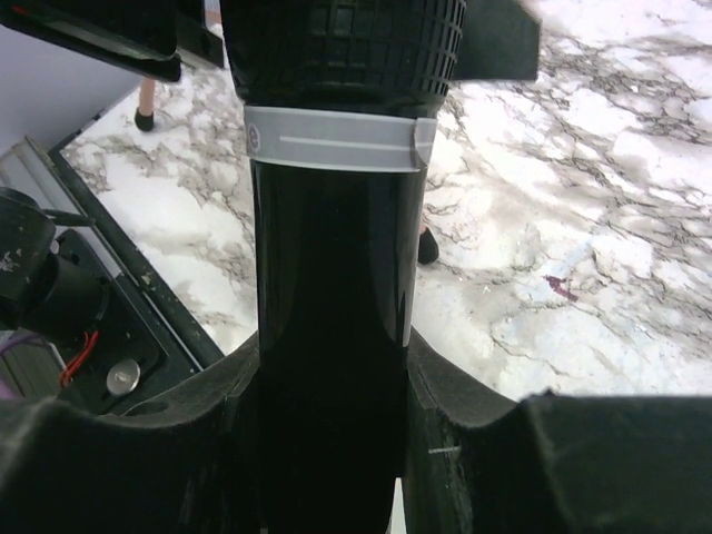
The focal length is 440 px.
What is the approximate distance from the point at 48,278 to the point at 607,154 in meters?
0.45

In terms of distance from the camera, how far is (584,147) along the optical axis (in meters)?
0.35

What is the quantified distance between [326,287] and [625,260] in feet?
0.97

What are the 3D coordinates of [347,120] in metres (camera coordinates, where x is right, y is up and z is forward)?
(-0.002, 0.026, 0.076)

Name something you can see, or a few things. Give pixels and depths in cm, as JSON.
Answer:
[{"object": "black microphone", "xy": [334, 255], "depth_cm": 8.5}]

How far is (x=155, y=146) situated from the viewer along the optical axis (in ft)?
1.57

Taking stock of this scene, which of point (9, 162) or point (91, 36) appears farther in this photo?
point (9, 162)

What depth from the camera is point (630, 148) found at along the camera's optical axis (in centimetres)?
34.5

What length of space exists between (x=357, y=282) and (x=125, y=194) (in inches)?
17.78

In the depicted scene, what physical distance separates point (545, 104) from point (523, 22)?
31.7 centimetres

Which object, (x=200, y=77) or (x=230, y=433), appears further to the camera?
(x=200, y=77)

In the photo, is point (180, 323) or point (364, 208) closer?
point (364, 208)

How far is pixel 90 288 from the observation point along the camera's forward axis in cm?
37.1

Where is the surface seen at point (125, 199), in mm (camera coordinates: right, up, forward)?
(-245, 74, 452)

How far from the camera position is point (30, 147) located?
0.53 meters

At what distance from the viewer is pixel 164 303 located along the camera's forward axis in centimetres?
38.4

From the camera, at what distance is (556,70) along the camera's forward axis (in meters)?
0.40

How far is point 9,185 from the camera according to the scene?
505 millimetres
